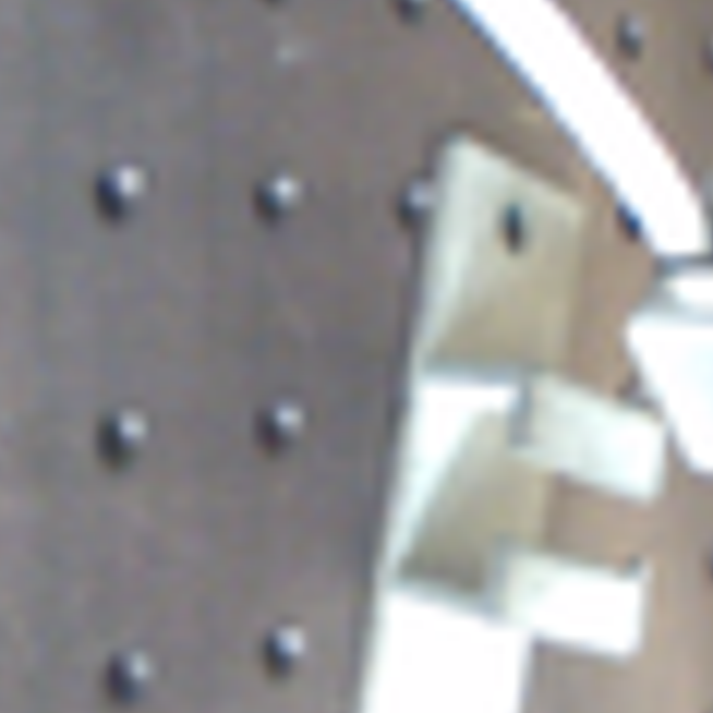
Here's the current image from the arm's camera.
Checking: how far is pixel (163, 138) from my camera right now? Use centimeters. ~17.0 centimeters
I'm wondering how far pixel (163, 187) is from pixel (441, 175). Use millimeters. ~47 millimeters
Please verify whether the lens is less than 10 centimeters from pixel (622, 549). no
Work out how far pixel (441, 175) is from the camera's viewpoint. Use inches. ~7.7 inches
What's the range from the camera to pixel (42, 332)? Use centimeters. ~16.1 centimeters
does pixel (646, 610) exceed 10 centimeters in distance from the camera yes
